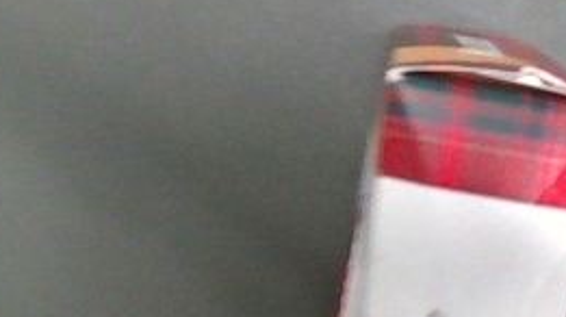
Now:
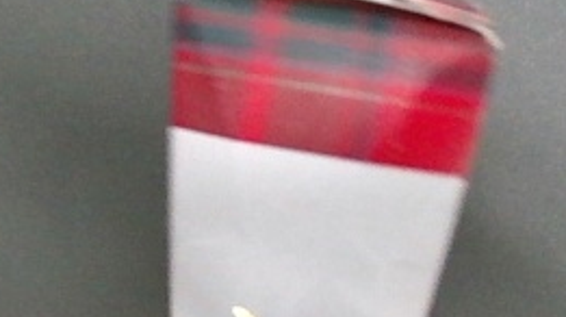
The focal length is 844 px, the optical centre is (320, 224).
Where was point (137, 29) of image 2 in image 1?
[238, 80]
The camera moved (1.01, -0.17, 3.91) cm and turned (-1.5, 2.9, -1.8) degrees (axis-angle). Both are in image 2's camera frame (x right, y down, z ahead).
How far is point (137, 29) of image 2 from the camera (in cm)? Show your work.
Same point in image 1: (238, 80)
Lens distortion: small
Without the rotation = (238, 80) rotated by (1.5, -2.9, 1.8) degrees = (199, 53)
Disparity in x = 199 - 137 = 62 px
Pixels from centre = 199 - 320 = -121 px
Depth = (focal length * move right - pixels from centre * move ahead) / disparity = (844 * 1.01 - (-121) * 3.91) / 62 = (852.44 - (-473.11)) / 62 = 1325.55 / 62 = 21.4 cm
